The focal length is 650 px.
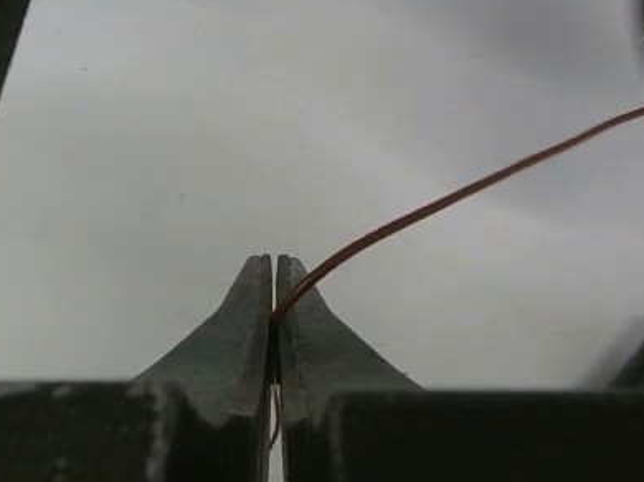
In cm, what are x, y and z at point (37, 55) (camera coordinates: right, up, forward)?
(-15.4, 10.0, 33.3)

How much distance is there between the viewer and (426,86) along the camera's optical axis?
458 mm

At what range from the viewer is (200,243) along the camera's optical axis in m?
0.355

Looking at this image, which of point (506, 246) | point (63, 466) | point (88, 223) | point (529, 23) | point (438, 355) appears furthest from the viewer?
point (529, 23)

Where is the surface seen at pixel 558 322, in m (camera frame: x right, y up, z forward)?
(0.165, -0.056, 0.466)

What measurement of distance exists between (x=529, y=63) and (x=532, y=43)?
2.0 centimetres

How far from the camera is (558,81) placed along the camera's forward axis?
52.6 cm

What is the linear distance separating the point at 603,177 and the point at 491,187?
0.395 ft

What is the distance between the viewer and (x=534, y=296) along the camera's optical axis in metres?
0.461

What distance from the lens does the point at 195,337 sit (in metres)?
0.097

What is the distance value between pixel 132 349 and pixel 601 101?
0.430 metres

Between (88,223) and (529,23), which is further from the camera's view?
(529,23)

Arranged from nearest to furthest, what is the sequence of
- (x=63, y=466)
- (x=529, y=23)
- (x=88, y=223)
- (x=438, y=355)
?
(x=63, y=466) → (x=88, y=223) → (x=438, y=355) → (x=529, y=23)

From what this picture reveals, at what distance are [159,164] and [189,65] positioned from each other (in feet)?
0.218

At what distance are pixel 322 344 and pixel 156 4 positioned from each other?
1.097 feet

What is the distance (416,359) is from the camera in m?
0.404

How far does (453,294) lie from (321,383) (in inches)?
14.15

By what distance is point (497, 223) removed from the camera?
46.0 cm

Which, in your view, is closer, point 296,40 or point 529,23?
point 296,40

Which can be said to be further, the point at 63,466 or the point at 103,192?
the point at 103,192

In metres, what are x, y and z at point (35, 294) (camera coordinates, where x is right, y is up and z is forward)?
(-0.140, -0.026, 0.310)

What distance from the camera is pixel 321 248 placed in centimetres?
39.0

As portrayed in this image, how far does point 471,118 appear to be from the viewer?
1.546 feet
